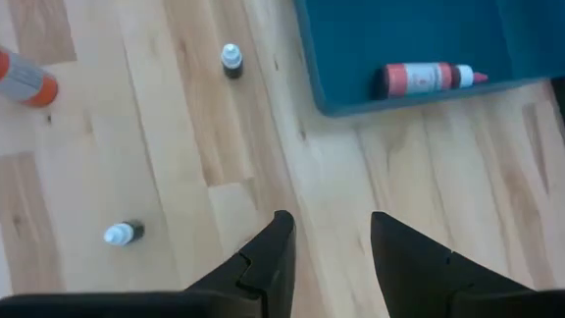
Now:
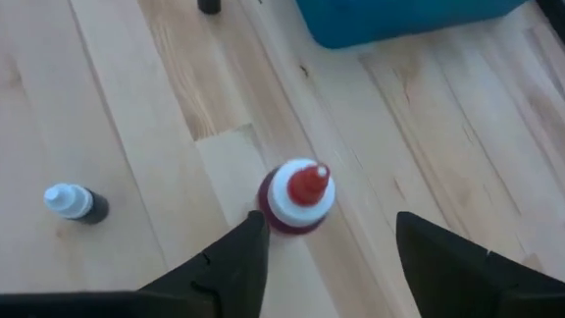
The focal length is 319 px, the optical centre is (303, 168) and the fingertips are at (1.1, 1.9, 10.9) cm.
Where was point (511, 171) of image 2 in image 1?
[465, 239]
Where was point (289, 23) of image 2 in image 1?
[298, 89]
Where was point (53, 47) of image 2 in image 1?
[115, 105]
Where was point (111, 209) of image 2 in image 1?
[145, 233]
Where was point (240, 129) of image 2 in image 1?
[243, 181]
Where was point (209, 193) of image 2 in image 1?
[213, 230]
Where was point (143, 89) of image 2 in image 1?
[176, 143]
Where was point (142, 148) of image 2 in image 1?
[170, 190]
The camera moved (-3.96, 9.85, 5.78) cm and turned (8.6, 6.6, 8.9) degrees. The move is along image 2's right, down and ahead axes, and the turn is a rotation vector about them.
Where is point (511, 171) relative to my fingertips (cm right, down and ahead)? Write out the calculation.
In image 1: (465, 239)
Lens distortion: small
Corrected for the turn = (465, 239) rotated by (-8.6, -6.6, -8.9) degrees = (439, 263)
Disparity in y = 263 - 171 = 92 px
Pixels from centre = 263 - 168 = 95 px
Depth = (focal length × move down - pixels from centre × move ahead) / disparity = (319 × 9.85 - 95 × 5.78) / 92 = (3142.15 - 549.1) / 92 = 2593.05 / 92 = 28.2 cm
Right of the camera ≈ 18.6 cm
Down from the camera ≈ 0.2 cm
From the fingertips = (right, down, depth) - fingertips = (18.6, 0.2, 28.2) - (1.1, 1.9, 10.9) = (17.5, -1.7, 17.3) cm
Is that point where the fingertips would close? no
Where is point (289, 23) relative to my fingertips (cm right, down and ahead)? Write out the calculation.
In image 1: (298, 89)
Lens distortion: small
Corrected for the turn = (298, 89) rotated by (-8.6, -6.6, -8.9) degrees = (253, 142)
Disparity in y = 142 - 23 = 119 px
Pixels from centre = 142 - 168 = -26 px
Depth = (focal length × move down - pixels from centre × move ahead) / disparity = (319 × 9.85 - (-26) × 5.78) / 119 = (3142.15 - (-150.28)) / 119 = 3292.43 / 119 = 27.7 cm
Right of the camera ≈ -1.2 cm
Down from the camera ≈ -12.7 cm
From the fingertips = (right, down, depth) - fingertips = (-1.2, -12.7, 27.7) - (1.1, 1.9, 10.9) = (-2.3, -14.6, 16.8) cm
Is that point where the fingertips would close? no
